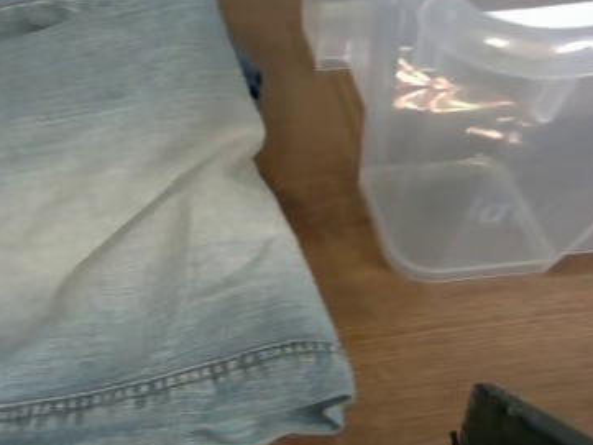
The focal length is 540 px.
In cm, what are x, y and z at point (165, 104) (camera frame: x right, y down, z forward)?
(-6.4, -5.8, 25.3)

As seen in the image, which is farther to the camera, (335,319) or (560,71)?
(335,319)

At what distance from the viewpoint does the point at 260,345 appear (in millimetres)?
194

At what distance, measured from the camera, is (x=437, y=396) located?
0.224 metres

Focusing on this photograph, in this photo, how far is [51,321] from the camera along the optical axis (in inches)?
8.00

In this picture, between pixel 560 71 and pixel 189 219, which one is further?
pixel 189 219

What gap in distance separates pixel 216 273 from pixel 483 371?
0.118m

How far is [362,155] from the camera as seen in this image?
28.9 centimetres

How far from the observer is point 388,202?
9.95 inches

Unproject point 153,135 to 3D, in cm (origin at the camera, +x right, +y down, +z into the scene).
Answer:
(-6.8, -4.2, 24.8)

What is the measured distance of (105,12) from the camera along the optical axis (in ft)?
0.843

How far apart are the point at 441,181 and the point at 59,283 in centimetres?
16.2

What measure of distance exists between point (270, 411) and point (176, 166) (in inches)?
4.70

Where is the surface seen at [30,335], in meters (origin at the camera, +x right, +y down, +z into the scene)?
(-0.106, 0.045, 0.199)

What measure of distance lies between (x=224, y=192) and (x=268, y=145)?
3.26 inches

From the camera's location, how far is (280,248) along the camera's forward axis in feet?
0.741

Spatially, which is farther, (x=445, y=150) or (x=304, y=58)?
(x=304, y=58)

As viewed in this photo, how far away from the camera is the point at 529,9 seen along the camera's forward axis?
42.3cm

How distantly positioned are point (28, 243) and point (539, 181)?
8.20 inches

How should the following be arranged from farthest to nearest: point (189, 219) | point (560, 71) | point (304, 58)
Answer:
point (304, 58)
point (189, 219)
point (560, 71)

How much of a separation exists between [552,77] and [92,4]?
210mm

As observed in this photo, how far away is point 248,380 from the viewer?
187mm

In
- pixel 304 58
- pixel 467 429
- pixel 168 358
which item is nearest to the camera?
pixel 467 429
